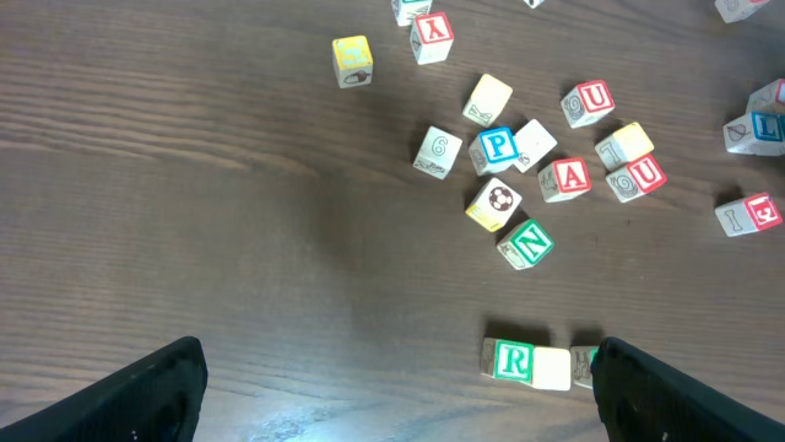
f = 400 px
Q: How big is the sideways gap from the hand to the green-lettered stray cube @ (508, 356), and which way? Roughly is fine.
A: 9 cm to the right
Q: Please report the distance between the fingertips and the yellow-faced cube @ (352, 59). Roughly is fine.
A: Approx. 30 cm
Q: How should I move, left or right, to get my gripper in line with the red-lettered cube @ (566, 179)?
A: Right
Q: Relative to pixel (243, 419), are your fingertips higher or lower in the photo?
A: Higher
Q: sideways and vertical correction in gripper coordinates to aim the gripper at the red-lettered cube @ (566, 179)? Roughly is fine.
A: 15 cm to the right and 5 cm down
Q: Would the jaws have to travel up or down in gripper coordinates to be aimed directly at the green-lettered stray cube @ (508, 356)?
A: Down
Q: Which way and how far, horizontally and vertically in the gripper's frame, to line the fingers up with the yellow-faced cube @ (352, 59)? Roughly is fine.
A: 4 cm to the left and 5 cm up
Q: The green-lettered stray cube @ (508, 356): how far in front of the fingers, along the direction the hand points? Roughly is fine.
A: Approx. 15 cm
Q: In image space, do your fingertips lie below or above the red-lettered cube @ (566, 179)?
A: Below
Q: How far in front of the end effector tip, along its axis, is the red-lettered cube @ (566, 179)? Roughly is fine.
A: Approx. 25 cm
